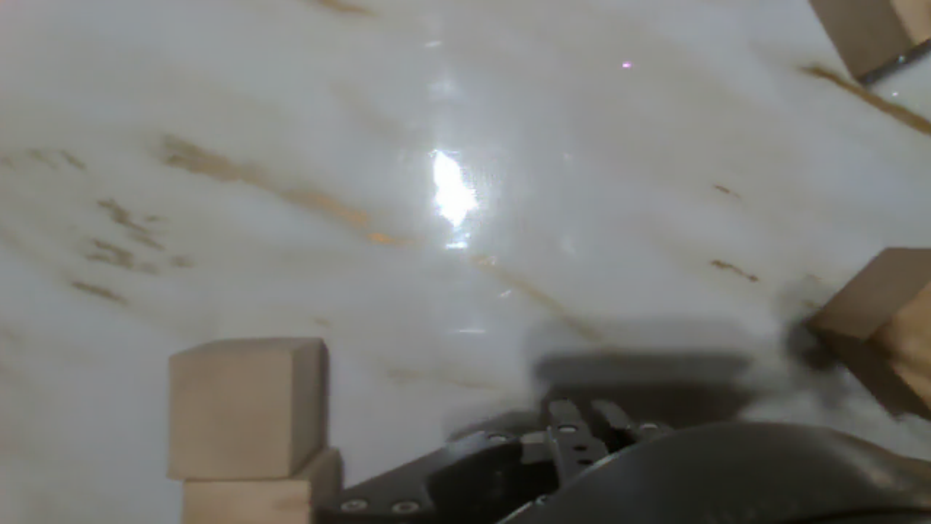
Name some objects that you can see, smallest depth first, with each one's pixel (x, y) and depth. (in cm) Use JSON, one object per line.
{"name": "wooden block", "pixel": [879, 323], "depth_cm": 25.4}
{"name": "wooden block", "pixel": [242, 409], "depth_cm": 25.6}

